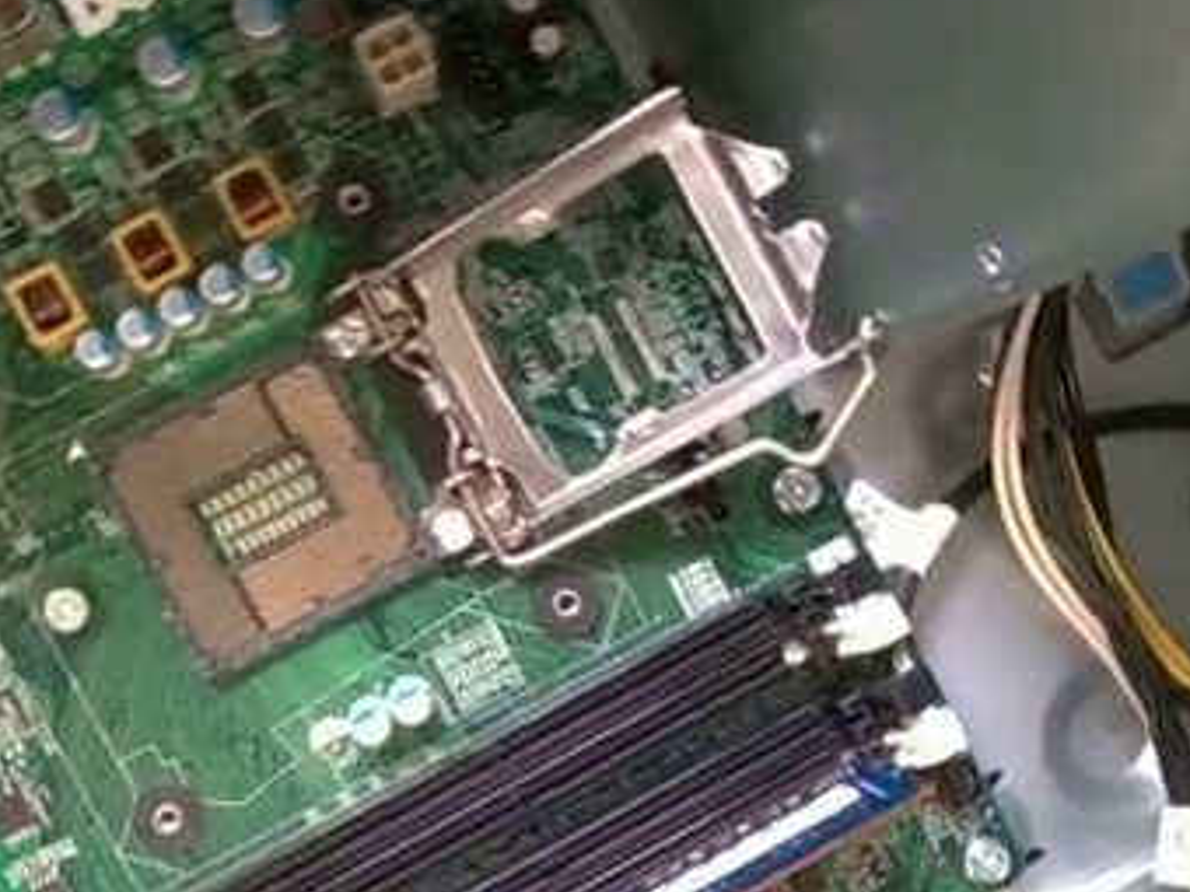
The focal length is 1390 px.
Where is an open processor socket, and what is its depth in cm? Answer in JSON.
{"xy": [271, 508], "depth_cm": 22.8}
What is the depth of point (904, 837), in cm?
24.0
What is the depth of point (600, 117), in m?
0.229
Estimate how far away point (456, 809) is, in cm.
22.7
